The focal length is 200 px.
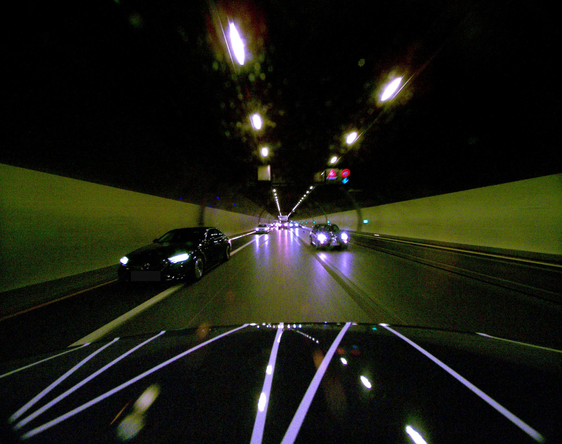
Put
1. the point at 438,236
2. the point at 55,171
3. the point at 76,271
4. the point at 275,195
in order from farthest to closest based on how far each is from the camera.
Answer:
the point at 275,195, the point at 438,236, the point at 76,271, the point at 55,171

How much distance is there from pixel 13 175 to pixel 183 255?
445cm

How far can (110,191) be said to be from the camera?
24.6 feet

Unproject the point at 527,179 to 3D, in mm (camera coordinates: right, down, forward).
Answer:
(9820, -1773, 7909)

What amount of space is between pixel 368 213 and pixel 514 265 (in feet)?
56.1

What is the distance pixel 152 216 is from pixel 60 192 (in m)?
4.32

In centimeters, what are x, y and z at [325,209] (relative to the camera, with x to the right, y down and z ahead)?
(970, -315, 4376)

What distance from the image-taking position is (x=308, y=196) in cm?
4458

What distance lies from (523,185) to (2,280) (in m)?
17.0

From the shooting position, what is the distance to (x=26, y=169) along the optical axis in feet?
16.5

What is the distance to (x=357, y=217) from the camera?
2704cm

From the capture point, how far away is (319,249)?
1157cm

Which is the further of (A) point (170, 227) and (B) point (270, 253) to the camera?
(A) point (170, 227)

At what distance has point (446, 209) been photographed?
1221cm

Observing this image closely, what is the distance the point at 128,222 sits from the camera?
8.55 m

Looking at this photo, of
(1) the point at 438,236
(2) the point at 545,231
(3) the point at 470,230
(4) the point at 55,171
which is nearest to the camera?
(4) the point at 55,171

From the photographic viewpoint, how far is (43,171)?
210 inches

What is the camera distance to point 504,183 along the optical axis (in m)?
8.76

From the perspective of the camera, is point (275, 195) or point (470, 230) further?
point (275, 195)

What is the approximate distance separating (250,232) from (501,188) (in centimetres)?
2711

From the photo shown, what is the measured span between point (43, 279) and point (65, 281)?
50cm

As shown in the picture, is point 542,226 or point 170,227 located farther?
point 170,227

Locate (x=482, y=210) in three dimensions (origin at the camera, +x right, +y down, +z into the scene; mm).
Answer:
(10159, -708, 10028)
